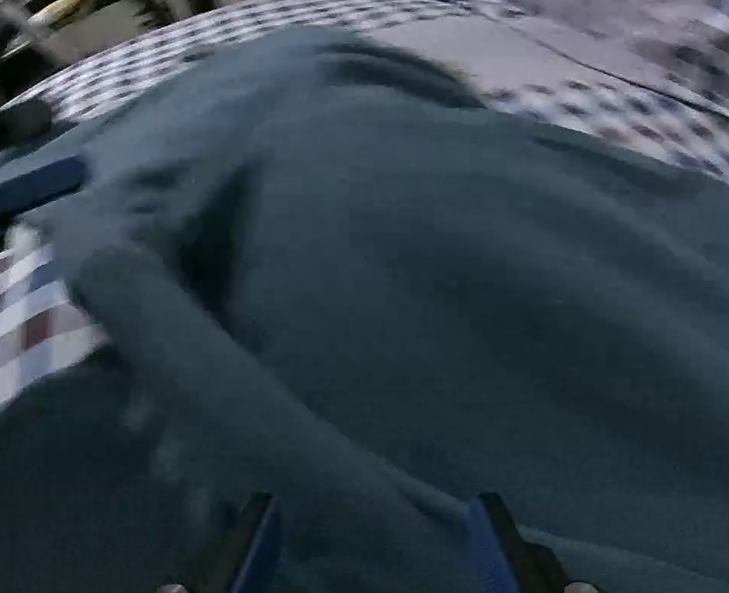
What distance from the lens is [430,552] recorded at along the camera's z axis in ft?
0.38

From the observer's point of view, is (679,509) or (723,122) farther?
(723,122)

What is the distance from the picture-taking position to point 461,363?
0.14 meters

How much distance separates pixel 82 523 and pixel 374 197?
0.18m

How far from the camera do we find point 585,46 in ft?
1.54

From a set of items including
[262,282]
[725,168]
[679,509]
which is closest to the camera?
[679,509]

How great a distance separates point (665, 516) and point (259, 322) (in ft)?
0.49

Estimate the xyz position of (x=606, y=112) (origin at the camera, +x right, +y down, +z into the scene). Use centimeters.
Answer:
(23.0, -19.0, 39.2)

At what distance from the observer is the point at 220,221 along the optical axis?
0.571ft

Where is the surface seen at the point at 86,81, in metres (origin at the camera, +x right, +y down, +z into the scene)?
(-0.399, -0.335, 0.549)

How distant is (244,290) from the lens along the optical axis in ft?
0.53

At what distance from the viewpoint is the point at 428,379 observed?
0.14m

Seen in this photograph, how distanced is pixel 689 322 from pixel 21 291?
0.38m

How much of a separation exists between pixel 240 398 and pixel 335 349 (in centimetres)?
3.3

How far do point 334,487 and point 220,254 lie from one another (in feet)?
0.32

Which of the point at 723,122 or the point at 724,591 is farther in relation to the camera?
the point at 723,122

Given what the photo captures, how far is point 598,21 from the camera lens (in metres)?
0.45

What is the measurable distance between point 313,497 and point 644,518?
0.337 feet

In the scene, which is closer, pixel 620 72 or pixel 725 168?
pixel 725 168

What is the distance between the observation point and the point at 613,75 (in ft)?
1.44

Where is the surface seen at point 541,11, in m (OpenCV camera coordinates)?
(0.226, -0.394, 0.514)

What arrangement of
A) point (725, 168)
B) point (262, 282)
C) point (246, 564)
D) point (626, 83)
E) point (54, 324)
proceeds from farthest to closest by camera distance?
point (626, 83) → point (725, 168) → point (54, 324) → point (262, 282) → point (246, 564)

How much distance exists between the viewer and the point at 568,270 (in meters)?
0.15
